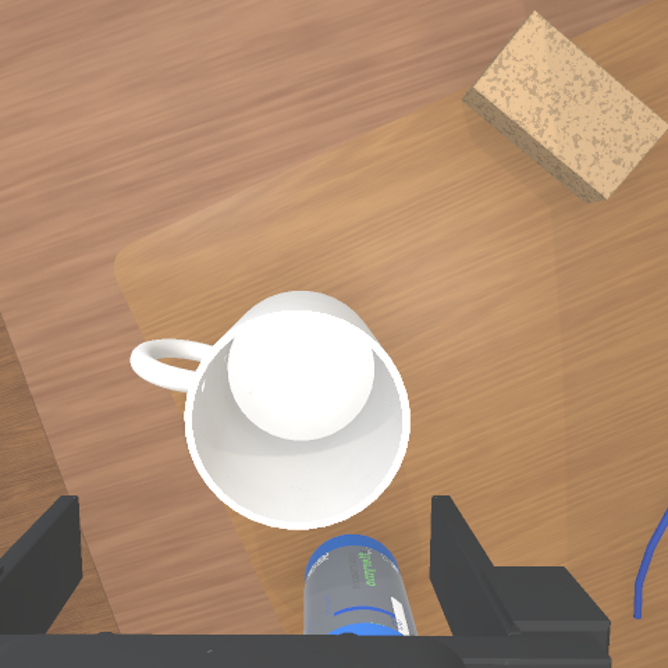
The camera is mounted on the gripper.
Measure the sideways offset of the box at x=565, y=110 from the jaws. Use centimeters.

Approximately 14.5 cm right.

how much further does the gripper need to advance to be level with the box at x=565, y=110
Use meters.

About 0.188 m along the axis.

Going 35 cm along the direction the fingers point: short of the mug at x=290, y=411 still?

No.

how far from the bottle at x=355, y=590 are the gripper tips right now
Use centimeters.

19.1 cm away.

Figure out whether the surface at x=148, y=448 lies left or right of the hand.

My answer: left.

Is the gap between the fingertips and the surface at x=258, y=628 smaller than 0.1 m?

No.

